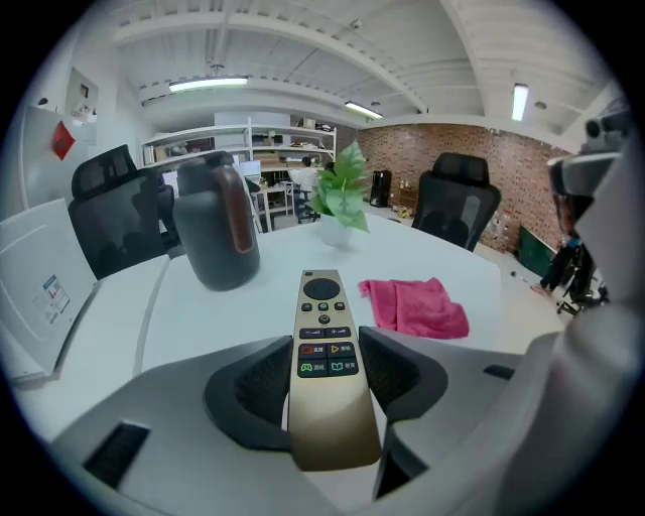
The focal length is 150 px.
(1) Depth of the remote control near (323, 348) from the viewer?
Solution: 90 mm
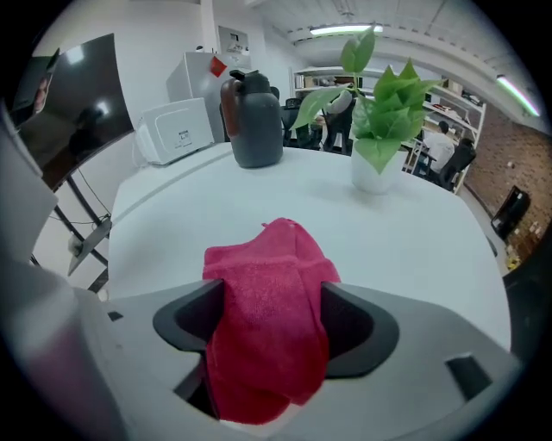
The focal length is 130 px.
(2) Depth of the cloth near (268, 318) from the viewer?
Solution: 89 mm
